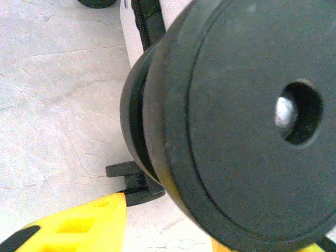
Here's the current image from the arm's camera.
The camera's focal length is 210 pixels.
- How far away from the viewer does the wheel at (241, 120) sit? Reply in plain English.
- 1.9 inches.
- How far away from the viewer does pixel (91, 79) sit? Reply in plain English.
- 10.1 inches.
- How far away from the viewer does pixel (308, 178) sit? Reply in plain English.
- 2.0 inches.
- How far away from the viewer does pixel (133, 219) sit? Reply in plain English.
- 9.4 inches.
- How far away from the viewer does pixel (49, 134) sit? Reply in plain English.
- 9.2 inches.
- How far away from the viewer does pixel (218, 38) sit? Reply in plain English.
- 1.8 inches.
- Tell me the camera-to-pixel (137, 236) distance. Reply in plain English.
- 9.3 inches.
